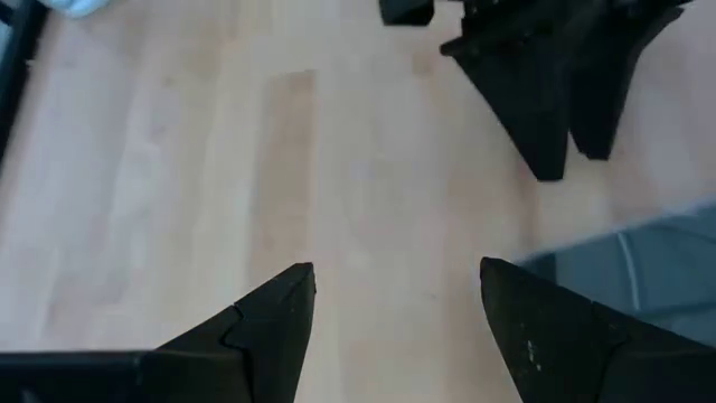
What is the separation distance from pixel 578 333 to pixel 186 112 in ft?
1.162

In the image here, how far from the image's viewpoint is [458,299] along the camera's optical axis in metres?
0.230

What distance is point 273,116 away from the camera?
0.308 m

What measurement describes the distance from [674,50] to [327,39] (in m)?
0.255

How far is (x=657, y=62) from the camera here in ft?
0.792

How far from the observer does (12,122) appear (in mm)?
392

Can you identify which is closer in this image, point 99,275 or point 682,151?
point 682,151

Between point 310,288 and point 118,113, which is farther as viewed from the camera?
point 118,113

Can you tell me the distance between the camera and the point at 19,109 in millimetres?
398

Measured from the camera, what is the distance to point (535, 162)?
18.6cm

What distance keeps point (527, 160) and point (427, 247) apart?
87 millimetres

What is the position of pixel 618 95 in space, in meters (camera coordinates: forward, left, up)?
(0.202, -0.145, 0.062)

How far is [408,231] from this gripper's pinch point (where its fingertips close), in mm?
143

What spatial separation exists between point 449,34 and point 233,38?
204 mm

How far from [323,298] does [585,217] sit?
17.8 centimetres

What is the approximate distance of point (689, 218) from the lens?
0.210 metres

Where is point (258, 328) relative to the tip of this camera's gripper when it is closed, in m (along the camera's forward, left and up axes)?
(-0.044, 0.029, -0.003)

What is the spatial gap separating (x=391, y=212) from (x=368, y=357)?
98mm

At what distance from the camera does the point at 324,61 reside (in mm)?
311

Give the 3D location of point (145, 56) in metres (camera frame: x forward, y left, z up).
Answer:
(0.371, 0.223, 0.154)

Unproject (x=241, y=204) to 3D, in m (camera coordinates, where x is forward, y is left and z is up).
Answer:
(0.292, 0.097, 0.001)

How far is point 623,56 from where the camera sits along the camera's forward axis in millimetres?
196

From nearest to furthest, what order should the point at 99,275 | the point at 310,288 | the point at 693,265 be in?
the point at 310,288 < the point at 693,265 < the point at 99,275

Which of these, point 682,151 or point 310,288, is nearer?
point 310,288

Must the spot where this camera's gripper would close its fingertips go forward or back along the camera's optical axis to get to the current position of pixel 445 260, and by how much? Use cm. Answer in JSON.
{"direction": "forward", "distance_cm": 12.9}

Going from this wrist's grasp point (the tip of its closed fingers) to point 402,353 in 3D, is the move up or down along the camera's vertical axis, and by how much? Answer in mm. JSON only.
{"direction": "down", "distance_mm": 75}

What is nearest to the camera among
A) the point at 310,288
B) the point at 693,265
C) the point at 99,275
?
the point at 310,288
